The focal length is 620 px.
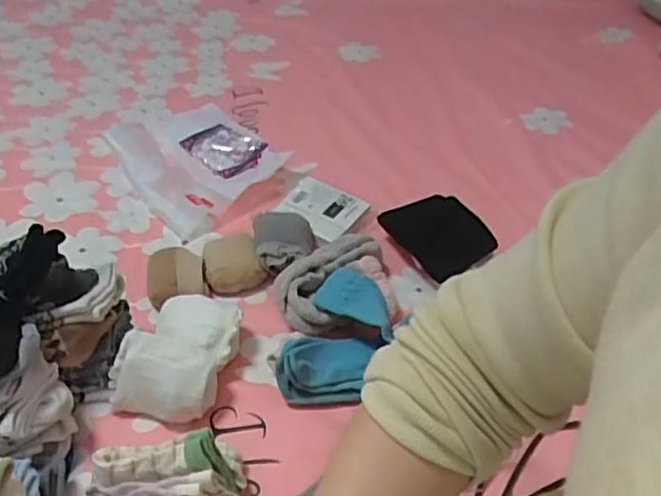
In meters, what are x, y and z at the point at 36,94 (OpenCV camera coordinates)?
(-0.447, -0.233, 0.946)

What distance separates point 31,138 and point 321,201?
41.3cm

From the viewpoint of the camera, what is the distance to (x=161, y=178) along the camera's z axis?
0.810 m

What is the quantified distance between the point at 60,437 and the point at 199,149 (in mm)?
461

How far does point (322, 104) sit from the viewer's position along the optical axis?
1118 mm

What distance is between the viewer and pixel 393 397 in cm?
34.5

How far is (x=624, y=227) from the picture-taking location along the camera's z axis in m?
0.260

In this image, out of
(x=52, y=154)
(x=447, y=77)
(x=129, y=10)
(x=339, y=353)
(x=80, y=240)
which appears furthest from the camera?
(x=447, y=77)

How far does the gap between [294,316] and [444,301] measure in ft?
0.975

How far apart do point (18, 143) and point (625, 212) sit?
0.810m

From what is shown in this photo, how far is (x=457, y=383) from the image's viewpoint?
0.346m

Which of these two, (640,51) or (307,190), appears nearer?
(307,190)

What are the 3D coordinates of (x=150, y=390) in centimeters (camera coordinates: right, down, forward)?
(-15.9, 12.6, 55.0)

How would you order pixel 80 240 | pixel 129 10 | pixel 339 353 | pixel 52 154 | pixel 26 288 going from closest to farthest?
pixel 26 288, pixel 339 353, pixel 80 240, pixel 52 154, pixel 129 10

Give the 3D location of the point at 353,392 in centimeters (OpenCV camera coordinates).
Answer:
(2.1, 13.8, 59.3)

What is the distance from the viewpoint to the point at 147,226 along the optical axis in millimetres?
784

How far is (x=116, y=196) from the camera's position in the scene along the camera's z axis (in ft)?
2.658

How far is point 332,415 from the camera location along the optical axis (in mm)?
577

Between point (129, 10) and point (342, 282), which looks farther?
point (129, 10)

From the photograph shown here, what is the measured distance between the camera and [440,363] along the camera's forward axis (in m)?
0.348

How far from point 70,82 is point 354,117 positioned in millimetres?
502

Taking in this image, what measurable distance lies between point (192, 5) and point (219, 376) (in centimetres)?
82.8

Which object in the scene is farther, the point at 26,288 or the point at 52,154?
the point at 52,154
